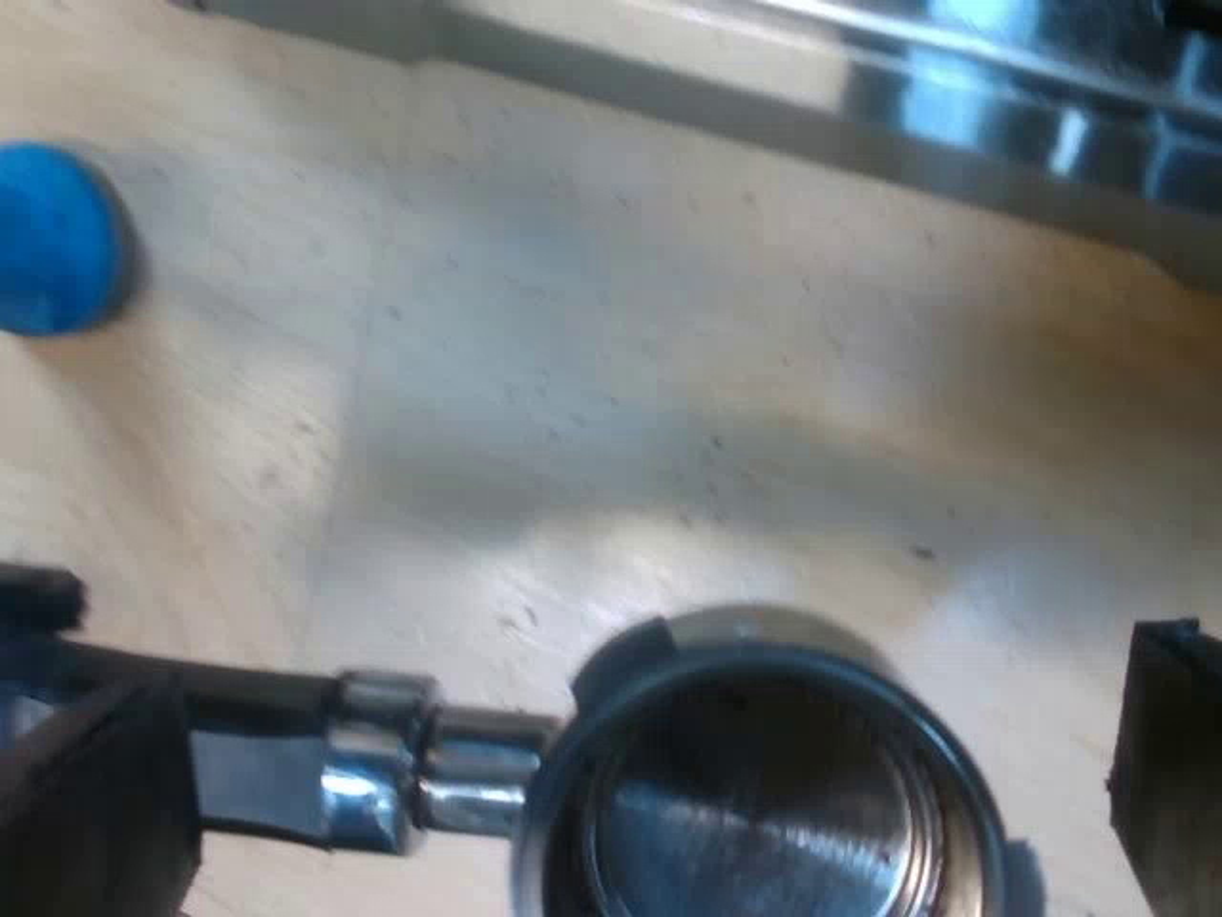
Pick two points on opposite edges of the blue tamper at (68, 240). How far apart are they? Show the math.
Real size ≈ 4.7 cm
Endpoints: (68, 151), (68, 333)
Size in pixels = 333 - 151 = 182 px
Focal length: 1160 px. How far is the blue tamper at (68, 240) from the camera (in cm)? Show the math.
Distance from the camera = focal length × real size / size in pixels = 1160 × 4.7 / 182 = 30.0 cm
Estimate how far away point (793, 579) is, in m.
0.272
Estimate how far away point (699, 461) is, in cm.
27.4
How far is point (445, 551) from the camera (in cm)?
29.6
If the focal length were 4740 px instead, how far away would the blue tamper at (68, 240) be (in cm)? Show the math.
Distance from the camera = focal length × real size / size in pixels = 4740 × 4.7 / 182 = 122.4 cm
